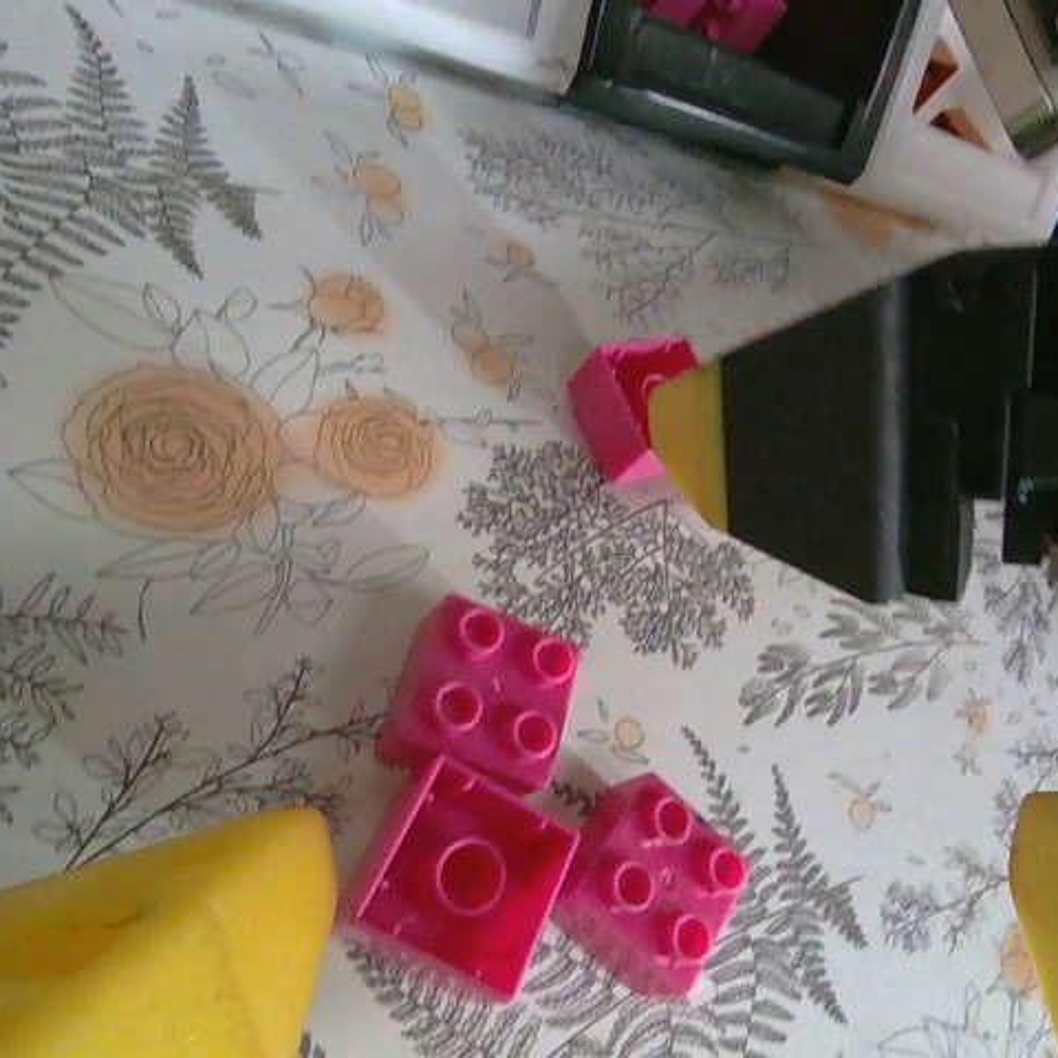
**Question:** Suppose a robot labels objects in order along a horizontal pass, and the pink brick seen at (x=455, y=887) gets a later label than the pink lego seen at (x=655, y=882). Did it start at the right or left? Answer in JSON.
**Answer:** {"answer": "right"}

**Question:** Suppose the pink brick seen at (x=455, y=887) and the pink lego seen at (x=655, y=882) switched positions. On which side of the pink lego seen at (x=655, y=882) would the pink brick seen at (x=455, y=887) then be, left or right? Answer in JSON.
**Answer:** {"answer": "right"}

